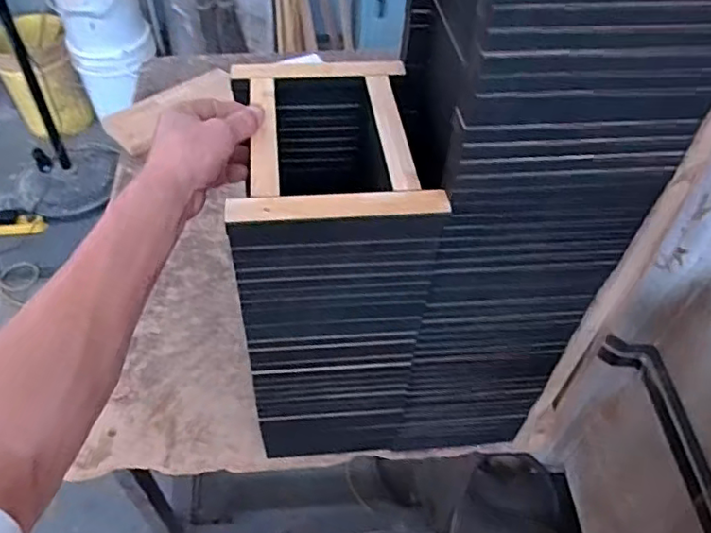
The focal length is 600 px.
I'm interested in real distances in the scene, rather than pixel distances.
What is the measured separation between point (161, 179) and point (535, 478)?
1436 mm

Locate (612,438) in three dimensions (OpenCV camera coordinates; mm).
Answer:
(551, 369, 1306)

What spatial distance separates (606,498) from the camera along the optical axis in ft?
4.36

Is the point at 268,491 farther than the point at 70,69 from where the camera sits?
No

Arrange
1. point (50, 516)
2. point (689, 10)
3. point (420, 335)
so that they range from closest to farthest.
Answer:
point (689, 10) < point (420, 335) < point (50, 516)

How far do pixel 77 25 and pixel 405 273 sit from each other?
221.4 centimetres

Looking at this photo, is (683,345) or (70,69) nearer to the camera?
(683,345)

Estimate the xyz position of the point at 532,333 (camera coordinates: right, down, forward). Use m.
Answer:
(0.204, 0.077, 0.698)

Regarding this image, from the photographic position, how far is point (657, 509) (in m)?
1.13

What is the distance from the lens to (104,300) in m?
0.40

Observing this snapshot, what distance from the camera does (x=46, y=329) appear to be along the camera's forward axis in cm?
36.7

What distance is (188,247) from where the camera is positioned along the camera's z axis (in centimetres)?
113.7

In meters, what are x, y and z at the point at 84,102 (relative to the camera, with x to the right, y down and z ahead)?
(-1.205, -0.730, 2.594)

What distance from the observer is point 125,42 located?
2.34 metres

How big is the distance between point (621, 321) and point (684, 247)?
0.21 meters

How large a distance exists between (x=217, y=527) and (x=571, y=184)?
120.8cm

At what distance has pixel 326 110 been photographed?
2.248 feet

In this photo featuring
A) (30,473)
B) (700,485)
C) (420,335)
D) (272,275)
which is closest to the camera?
(30,473)

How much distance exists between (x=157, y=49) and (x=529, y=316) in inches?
97.93

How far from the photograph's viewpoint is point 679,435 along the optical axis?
105.8cm

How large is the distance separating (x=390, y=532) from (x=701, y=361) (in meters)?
0.80

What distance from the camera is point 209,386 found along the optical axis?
939 mm
